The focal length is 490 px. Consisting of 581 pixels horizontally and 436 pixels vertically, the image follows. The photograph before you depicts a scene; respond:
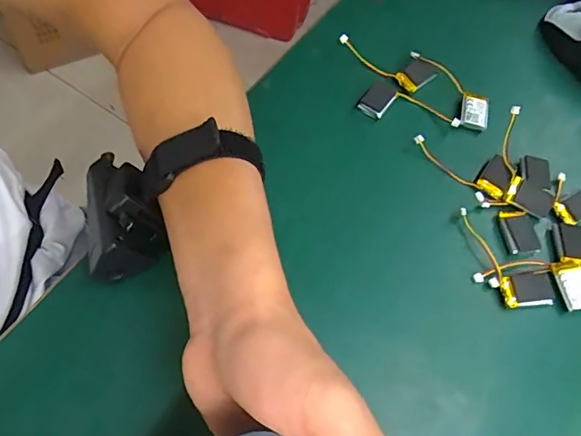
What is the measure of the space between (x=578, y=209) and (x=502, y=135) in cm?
7.4

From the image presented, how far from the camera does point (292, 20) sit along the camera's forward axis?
55.58 inches

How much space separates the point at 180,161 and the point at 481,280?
0.677 ft

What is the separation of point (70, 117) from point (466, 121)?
1189 mm

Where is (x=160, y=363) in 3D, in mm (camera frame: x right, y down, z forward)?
(-72, 81, 270)

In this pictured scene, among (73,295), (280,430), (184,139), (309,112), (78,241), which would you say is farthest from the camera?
(78,241)

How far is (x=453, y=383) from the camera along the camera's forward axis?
0.974ft

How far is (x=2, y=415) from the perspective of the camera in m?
0.255

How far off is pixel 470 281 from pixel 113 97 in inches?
44.80

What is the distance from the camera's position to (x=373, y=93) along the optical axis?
0.373 metres

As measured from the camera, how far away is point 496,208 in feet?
1.132

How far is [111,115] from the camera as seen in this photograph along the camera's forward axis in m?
1.270

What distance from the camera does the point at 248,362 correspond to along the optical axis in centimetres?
18.1

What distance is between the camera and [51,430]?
25.2 cm

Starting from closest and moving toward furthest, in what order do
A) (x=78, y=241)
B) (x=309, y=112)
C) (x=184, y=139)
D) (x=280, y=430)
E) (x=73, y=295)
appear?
1. (x=280, y=430)
2. (x=184, y=139)
3. (x=73, y=295)
4. (x=309, y=112)
5. (x=78, y=241)

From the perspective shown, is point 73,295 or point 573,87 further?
point 573,87

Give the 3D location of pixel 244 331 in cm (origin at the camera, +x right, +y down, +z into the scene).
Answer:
(-1.8, 4.4, 19.0)

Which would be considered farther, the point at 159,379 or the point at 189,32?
the point at 189,32

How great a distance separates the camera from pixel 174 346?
27.2 centimetres

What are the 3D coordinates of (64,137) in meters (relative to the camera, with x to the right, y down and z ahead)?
(-0.607, -0.216, 1.309)

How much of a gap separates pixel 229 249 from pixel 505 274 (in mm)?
194

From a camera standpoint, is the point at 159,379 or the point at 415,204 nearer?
the point at 159,379

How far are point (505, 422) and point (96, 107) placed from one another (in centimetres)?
124.3
